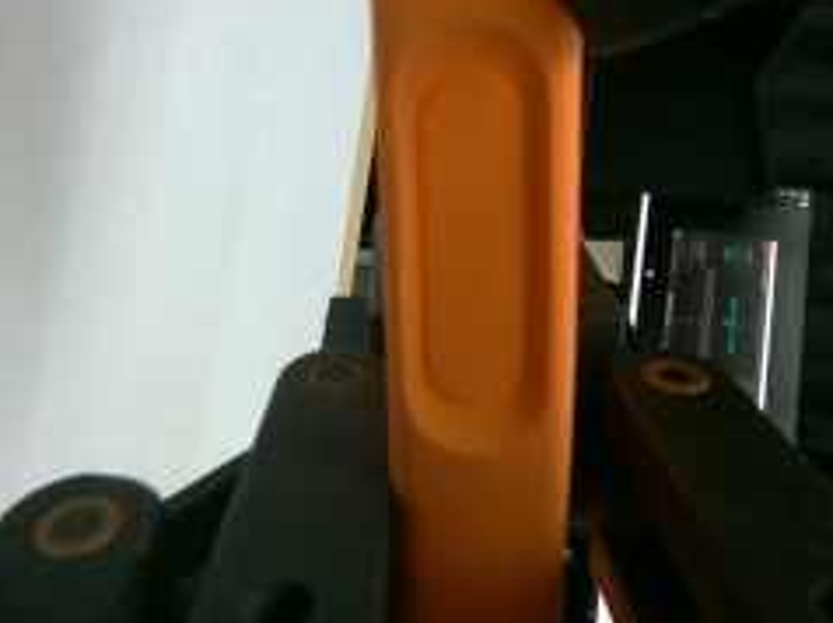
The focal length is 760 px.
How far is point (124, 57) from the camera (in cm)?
21.3
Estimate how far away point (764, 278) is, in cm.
156.0
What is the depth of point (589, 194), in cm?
161.9
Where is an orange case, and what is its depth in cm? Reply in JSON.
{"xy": [477, 33], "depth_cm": 4.6}
